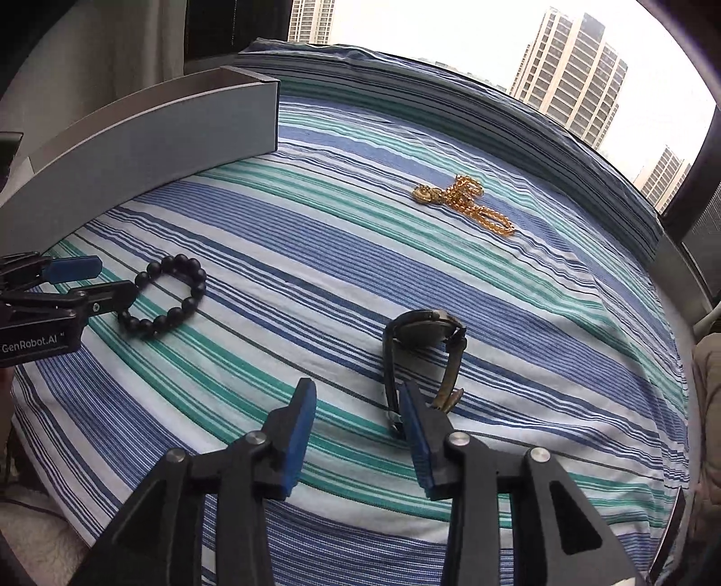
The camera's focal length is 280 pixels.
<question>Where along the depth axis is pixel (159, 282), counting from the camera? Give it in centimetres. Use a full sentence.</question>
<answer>The range from the camera to pixel (159, 282) is 17.3 centimetres.</answer>
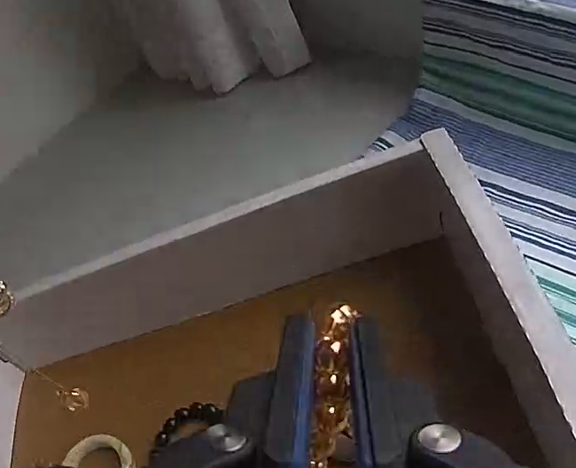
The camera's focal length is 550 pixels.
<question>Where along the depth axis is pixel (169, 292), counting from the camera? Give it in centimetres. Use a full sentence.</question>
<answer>The range from the camera to pixel (169, 292) is 45.2 centimetres.</answer>
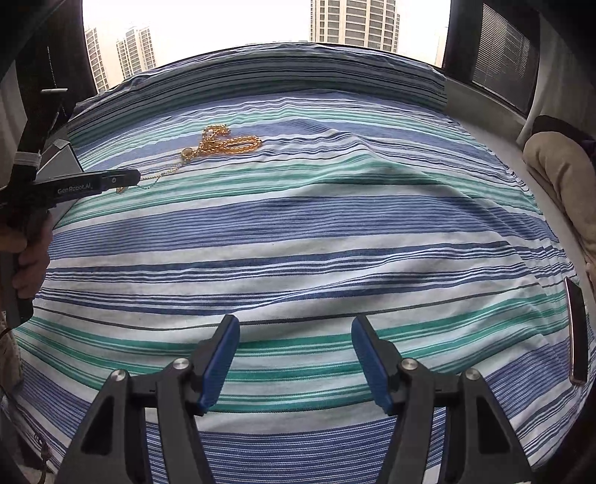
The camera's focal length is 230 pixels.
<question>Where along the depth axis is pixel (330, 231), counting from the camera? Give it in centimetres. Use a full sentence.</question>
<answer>The range from the camera to pixel (330, 231) is 19.0 centimetres.</answer>
